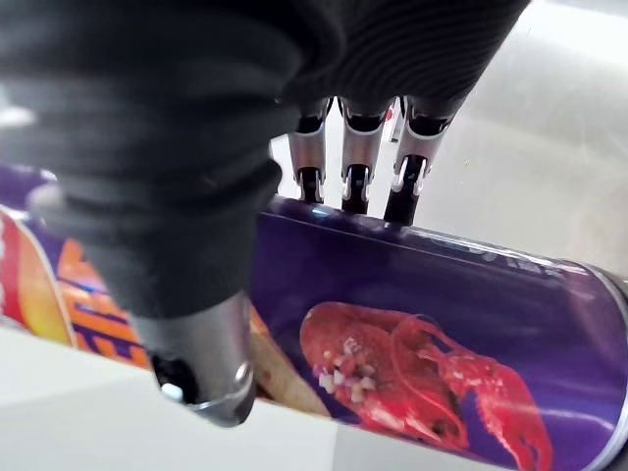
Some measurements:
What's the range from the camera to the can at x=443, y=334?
~9.2 centimeters
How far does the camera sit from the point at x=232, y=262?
~6.2 centimeters
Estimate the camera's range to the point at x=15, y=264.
~9.5 centimeters
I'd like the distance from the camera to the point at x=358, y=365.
~9.4 centimeters
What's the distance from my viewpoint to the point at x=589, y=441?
~8.7 centimeters
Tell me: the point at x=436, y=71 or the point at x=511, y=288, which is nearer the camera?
the point at x=436, y=71
